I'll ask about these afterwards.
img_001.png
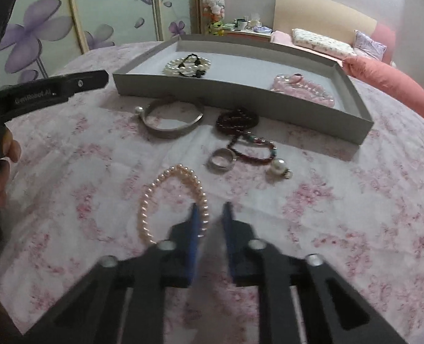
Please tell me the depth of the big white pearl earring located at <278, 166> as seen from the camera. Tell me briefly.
14.7 cm.
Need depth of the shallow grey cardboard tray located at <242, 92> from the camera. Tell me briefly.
The depth is 17.6 cm.
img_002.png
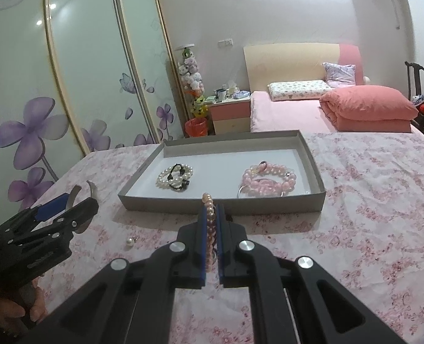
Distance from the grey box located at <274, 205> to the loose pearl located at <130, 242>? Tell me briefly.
About 21.0 cm, straight-line.
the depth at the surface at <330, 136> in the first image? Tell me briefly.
Somewhere near 17.9 cm.
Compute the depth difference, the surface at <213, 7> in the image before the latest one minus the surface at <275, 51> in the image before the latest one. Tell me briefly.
Around 115.0 cm, I think.
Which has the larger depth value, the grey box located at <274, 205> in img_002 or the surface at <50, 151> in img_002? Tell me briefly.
The surface at <50, 151> in img_002 is farther.
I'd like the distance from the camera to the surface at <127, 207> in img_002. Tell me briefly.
Around 31.7 cm.
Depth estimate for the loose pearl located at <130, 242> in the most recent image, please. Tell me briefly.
It's about 25.0 cm away.
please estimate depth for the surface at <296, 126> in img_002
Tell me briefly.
Depth: 116.5 cm.
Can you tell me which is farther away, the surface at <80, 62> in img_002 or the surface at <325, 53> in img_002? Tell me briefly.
That's the surface at <325, 53> in img_002.
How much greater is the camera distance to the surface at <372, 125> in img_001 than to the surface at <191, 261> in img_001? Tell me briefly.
That's about 7.2 cm.
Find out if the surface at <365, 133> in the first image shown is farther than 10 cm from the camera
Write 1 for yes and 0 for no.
1
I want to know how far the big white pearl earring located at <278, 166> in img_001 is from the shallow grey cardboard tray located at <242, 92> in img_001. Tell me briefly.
About 8.4 cm.
